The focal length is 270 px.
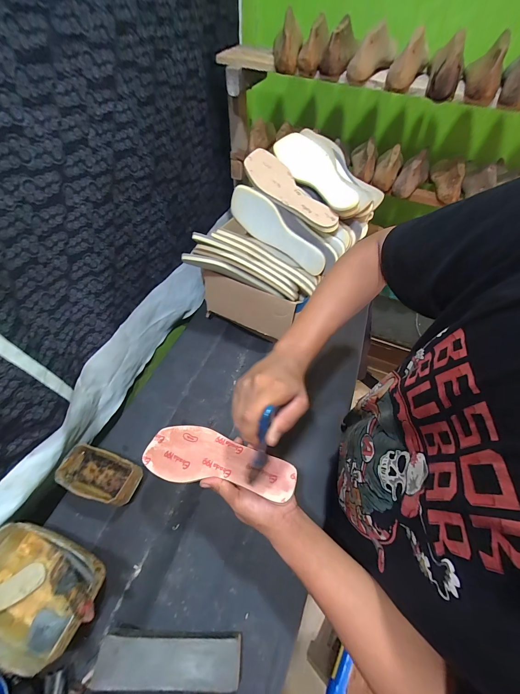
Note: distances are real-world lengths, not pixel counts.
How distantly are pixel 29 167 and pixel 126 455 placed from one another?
1.778 feet

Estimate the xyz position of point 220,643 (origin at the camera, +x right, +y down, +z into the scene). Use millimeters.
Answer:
(-56, 420, 380)

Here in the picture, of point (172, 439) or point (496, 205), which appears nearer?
point (496, 205)

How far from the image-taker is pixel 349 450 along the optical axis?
0.391m

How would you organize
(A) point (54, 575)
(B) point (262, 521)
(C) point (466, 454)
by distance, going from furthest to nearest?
(A) point (54, 575)
(B) point (262, 521)
(C) point (466, 454)

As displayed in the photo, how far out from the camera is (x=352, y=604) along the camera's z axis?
0.994ft

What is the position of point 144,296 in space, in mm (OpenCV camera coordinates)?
(-355, -157, 825)

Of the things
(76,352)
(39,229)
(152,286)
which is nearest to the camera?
(39,229)

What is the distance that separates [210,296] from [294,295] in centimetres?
22.0

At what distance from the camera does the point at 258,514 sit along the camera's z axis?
1.152 feet

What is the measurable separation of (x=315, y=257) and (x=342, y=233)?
0.069 metres

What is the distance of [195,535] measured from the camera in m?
0.474

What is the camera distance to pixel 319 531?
0.365m

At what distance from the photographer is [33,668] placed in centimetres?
34.4

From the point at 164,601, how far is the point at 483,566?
47.4cm

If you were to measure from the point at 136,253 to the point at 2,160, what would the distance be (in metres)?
0.325

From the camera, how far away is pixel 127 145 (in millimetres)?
579

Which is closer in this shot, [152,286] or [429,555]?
[429,555]

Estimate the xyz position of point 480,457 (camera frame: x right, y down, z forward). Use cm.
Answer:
(16.3, 8.1, 19.7)

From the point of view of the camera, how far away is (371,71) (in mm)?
613

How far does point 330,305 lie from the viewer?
1.246 feet

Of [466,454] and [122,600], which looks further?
[122,600]

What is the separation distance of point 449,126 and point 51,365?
1430mm
